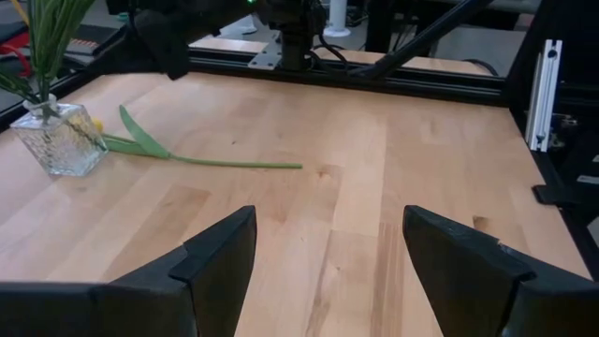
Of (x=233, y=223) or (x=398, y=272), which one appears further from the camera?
(x=398, y=272)

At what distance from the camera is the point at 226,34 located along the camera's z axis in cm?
210.4

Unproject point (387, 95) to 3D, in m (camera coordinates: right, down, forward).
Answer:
(0.147, -0.129, 0.517)

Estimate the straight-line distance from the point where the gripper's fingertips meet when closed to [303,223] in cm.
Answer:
20.4

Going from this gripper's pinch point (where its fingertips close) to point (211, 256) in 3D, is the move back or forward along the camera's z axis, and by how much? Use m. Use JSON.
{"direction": "back", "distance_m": 0.040}

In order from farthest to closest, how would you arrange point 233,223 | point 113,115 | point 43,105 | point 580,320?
point 113,115, point 43,105, point 233,223, point 580,320

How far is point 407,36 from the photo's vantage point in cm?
87.4

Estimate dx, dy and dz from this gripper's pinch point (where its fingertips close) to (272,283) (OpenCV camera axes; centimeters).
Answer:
(-3.5, 7.8, 15.2)

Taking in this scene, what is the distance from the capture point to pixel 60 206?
329 mm

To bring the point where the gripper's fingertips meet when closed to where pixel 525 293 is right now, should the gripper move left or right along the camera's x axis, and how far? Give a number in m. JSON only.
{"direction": "right", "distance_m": 0.031}

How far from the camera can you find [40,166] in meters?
0.380

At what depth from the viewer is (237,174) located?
0.368m

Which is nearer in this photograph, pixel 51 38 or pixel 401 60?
pixel 51 38

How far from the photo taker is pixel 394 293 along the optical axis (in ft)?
0.832

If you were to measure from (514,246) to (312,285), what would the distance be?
0.198m

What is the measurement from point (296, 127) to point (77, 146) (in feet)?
0.894

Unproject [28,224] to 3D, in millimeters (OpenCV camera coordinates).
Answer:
(-283, 55, 310)

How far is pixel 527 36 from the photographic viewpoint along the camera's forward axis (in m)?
0.429

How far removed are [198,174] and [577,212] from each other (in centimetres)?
42.2

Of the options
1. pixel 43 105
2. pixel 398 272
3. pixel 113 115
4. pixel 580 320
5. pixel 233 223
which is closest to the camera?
pixel 580 320

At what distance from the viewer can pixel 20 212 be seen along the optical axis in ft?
1.057

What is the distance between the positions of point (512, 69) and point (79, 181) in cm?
61.8

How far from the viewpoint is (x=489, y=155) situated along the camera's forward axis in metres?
0.392

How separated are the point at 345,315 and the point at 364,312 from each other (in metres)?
0.016

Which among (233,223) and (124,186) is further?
(124,186)

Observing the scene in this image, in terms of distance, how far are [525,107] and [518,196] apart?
7.85 inches

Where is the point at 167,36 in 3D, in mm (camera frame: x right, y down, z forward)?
(-132, -132, 295)
